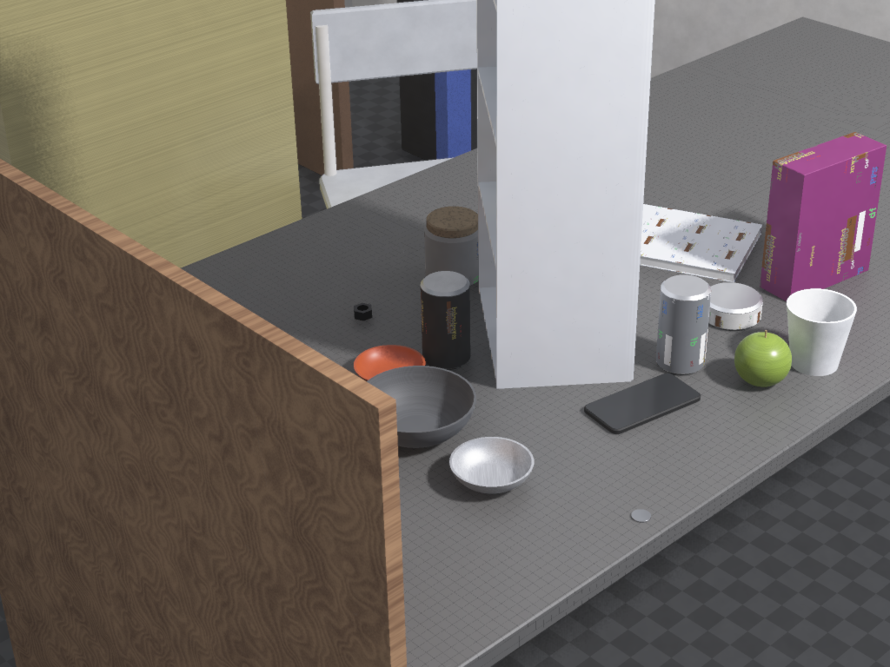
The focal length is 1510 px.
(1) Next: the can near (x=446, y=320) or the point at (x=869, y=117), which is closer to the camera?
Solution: The can near (x=446, y=320)
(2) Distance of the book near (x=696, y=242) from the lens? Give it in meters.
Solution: Around 2.32 metres
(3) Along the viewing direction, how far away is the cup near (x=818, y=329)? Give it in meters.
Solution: Around 1.97 metres
